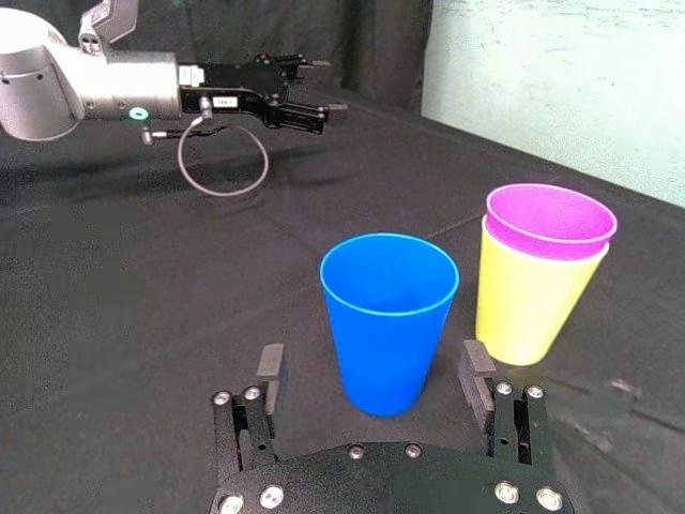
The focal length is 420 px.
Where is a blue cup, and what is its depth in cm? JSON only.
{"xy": [387, 322], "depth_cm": 17.0}
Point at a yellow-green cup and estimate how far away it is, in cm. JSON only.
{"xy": [530, 299], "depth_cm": 21.3}
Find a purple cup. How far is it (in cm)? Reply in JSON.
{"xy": [550, 218], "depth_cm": 24.4}
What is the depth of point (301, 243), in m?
0.366
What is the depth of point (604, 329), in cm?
27.9
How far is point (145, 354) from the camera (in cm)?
26.0
